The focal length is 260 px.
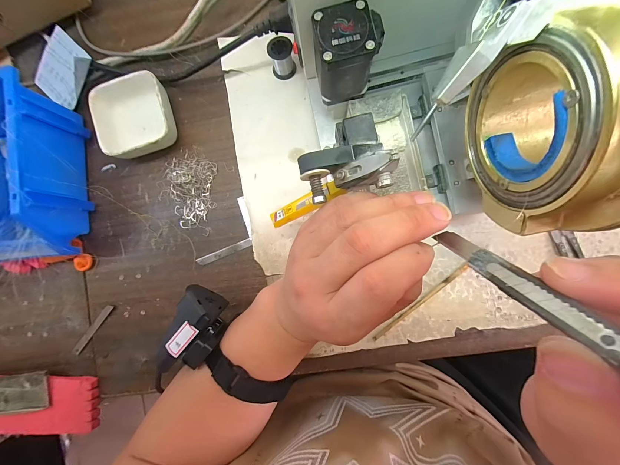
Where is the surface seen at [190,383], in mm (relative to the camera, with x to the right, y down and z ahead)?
(-111, 139, 241)

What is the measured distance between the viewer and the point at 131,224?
1.051 ft

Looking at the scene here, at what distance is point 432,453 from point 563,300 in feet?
0.805

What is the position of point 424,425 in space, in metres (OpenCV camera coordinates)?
(0.120, 0.202, 0.273)

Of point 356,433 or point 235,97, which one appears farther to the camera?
point 235,97

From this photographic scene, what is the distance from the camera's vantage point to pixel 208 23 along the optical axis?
306 millimetres

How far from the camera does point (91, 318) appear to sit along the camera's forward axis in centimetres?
31.7

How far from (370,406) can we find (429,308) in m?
0.128

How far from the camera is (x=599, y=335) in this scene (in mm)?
86

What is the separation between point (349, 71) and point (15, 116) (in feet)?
1.036

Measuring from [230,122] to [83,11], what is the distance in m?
0.240

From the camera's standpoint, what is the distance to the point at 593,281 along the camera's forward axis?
9.0 centimetres

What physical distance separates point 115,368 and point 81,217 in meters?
0.185

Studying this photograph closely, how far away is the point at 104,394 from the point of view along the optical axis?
0.310 meters

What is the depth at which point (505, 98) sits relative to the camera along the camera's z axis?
16.0 centimetres

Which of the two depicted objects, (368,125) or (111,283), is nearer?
(368,125)

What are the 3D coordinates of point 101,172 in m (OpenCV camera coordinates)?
(-0.263, -0.076, 0.328)

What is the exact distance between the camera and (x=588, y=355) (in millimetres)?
85

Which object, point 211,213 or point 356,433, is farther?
point 211,213

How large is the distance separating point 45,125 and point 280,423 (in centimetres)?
41.1

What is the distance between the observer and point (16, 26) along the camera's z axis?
0.307m

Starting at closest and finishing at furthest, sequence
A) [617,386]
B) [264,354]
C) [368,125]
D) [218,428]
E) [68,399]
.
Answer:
[617,386] → [368,125] → [264,354] → [218,428] → [68,399]

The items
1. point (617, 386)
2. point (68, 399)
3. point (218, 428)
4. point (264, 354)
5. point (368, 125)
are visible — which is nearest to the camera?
point (617, 386)
